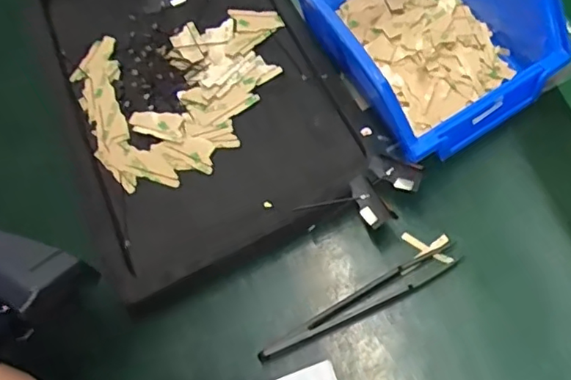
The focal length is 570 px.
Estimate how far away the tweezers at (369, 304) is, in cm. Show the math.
Edge pixels: (262, 362), (452, 242)
True size parallel to the image plane ≈ 11.3 cm
Size in the image = √((452 − 262)² + (362 − 242)²) = 225 px
Distance = focal length × true size ÷ size in the image = 570 × 11.3 ÷ 225 = 28.6 cm
